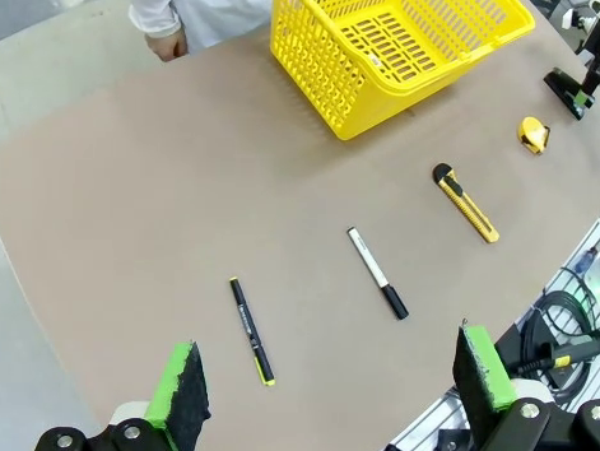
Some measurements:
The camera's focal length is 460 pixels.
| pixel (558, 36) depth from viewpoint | 92.8cm. |
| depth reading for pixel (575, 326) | 84.1cm. |
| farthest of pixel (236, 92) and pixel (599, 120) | Pixel (599, 120). |
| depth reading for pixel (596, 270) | 88.1cm. |
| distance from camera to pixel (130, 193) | 54.5cm. |
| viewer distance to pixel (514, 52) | 84.1cm. |
